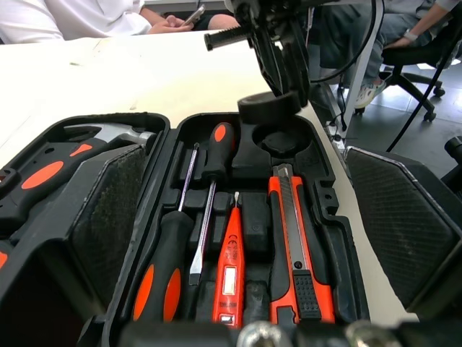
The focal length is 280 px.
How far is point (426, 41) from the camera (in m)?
1.25
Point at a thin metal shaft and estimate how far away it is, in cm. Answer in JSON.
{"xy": [196, 267], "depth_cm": 17.4}
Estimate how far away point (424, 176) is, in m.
0.07
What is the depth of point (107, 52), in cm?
58.8
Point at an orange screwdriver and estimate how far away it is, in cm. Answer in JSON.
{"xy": [228, 303], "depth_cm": 16.1}
